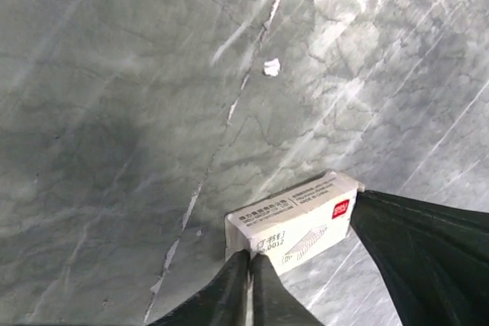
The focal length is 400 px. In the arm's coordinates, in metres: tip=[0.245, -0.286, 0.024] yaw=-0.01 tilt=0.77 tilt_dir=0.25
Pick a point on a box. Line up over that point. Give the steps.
Box: at (298, 223)
Spot straight below the gripper: (231, 244)
Offset right in the picture ≈ 0.020 m
Offset up in the picture ≈ 0.010 m
Picture right, in the arm's axes = (cos(yaw), sin(yaw)) = (cos(-0.01), sin(-0.01)) = (1.000, -0.010)
Picture up, in the arm's axes = (-sin(yaw), cos(yaw)) = (0.010, 1.000)
Move = offset right · picture right + offset up · picture up = 0.020 · (1.000, -0.010) + 0.010 · (0.010, 1.000) = (0.020, 0.010) m
Target = tip + move = (0.245, -0.286) + (0.020, 0.010) = (0.265, -0.276) m
Distance to move = √(0.020² + 0.010²) = 0.022 m
Already lined up (within 0.02 m)? 0.022 ≥ 0.02, so no
